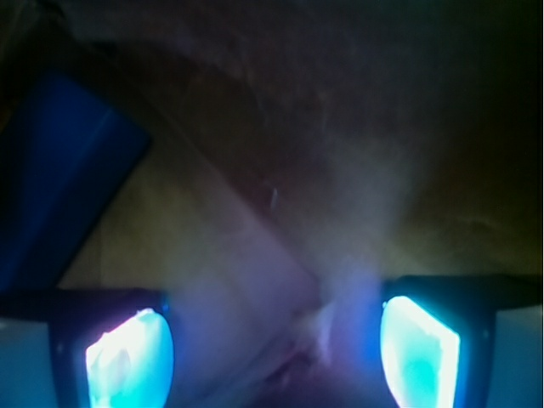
Measure point (395, 247) to point (132, 31), straight line. Measure in millimetres. A rough figure will do.
=> 93
please estimate depth for point (483, 211)
Measure in millimetres. A rough figure will do.
=> 63
How far does the camera sit from point (132, 31) (millimetres)? A rough figure will do.
=> 79
what is distance of point (87, 49) to the camera
Measure in millimetres. A rough figure will do.
=> 79
How far back from the lens is point (395, 247) (millimetres)? A rough figure will do.
=> 63
Let me check the distance from point (218, 161) to point (483, 211). Measure in millimetres. A rough figure will do.
=> 65
the depth at point (54, 104) (millimetres)? A rough figure will do.
=> 62
distance from camera to point (218, 161) (millimetres)? A rough figure will do.
=> 70
